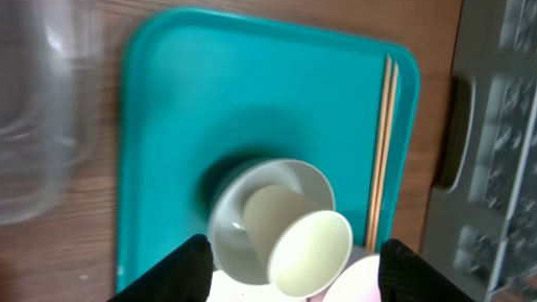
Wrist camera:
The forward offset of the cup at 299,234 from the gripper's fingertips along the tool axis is 13 cm.
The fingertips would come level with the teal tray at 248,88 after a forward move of 22 cm.
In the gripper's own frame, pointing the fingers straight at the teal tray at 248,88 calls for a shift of 4 cm left and 3 cm down.
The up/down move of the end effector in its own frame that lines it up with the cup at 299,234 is 11 cm down.
